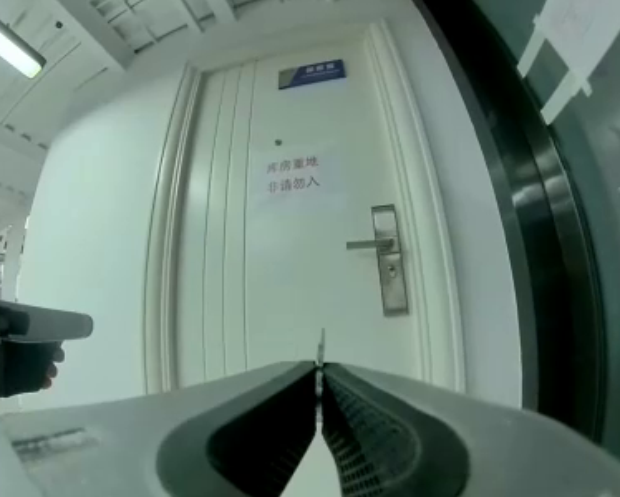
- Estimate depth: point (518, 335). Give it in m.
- 0.560m
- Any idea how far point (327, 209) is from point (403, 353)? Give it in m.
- 0.497m
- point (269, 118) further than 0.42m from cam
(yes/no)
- yes
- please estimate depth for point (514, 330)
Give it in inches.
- 22.3in
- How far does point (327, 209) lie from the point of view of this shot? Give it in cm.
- 80.0cm
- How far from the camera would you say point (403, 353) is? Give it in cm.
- 66.3cm
